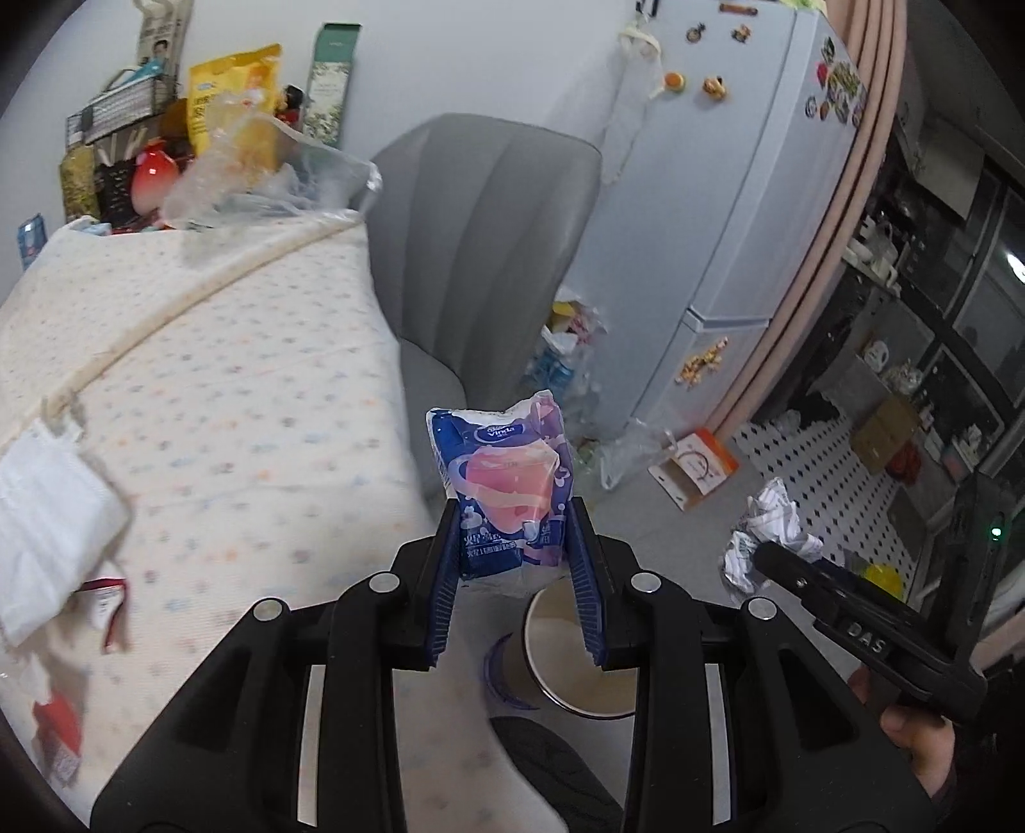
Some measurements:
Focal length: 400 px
To grasp the tissue pack, the gripper must open about 0.041 meters.
The estimated depth of the fridge from the camera is 0.783 meters.
Taking depth into account, the tissue pack at pixel 507,466 and the fridge at pixel 696,244 are 0.879 meters apart.
The tissue pack has a depth from the camera of 0.127 meters.
